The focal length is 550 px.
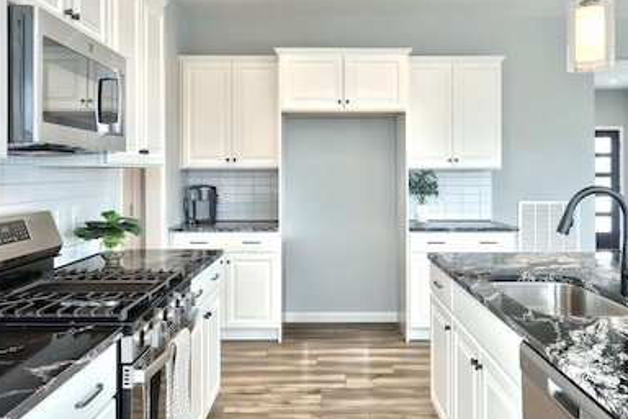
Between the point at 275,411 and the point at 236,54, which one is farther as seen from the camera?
the point at 236,54

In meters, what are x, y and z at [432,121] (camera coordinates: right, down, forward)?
(0.98, -0.73, 4.51)

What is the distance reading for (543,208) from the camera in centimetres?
487

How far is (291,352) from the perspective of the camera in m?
4.15

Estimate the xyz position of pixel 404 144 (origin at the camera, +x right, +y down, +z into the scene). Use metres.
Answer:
(0.73, -0.52, 4.37)

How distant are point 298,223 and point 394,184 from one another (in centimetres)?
93

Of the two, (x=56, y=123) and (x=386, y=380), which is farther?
(x=386, y=380)

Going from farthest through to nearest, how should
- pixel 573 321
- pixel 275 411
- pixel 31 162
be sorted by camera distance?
pixel 275 411 > pixel 31 162 > pixel 573 321

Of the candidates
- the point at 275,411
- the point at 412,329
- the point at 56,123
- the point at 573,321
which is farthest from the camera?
the point at 412,329

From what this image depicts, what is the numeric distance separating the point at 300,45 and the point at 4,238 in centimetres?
319

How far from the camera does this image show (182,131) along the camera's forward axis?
451cm

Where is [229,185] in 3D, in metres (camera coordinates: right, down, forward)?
(-0.73, -0.21, 4.81)

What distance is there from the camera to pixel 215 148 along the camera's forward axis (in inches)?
178

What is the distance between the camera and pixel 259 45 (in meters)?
4.77

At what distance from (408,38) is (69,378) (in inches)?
164

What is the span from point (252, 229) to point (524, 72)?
108 inches

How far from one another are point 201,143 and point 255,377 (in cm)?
193

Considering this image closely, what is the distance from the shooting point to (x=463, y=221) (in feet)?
15.3

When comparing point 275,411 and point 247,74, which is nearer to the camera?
point 275,411

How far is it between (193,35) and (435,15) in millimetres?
2115

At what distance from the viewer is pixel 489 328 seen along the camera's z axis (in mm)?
1874

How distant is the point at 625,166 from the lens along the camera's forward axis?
8.53m

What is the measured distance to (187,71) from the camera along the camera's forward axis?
4471mm
